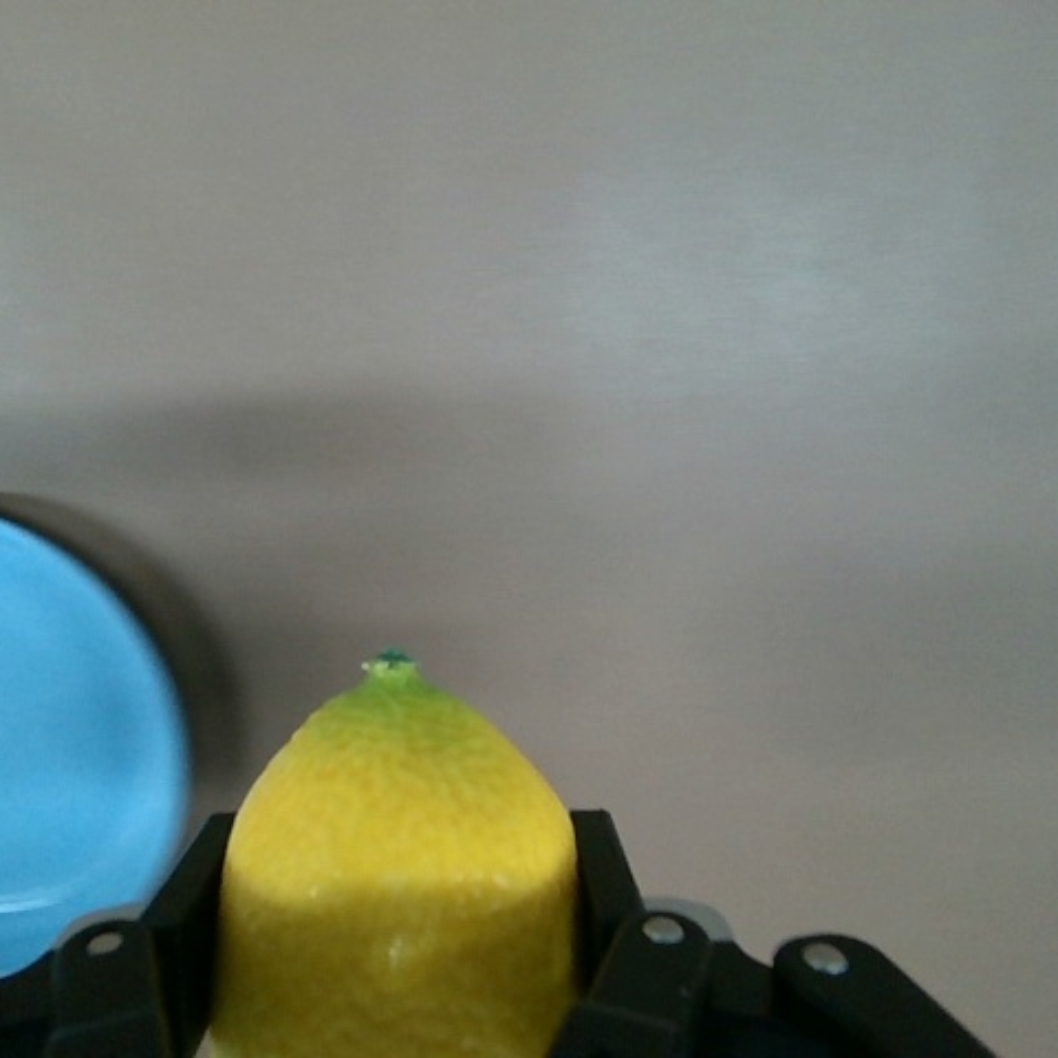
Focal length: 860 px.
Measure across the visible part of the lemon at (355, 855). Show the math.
Real span ≈ 5.3 cm
Endpoints: (225, 855), (574, 855)
Apparent span = 574 - 225 = 349 px
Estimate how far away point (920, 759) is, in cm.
33.8
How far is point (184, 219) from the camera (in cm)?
30.8
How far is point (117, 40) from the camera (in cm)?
29.7
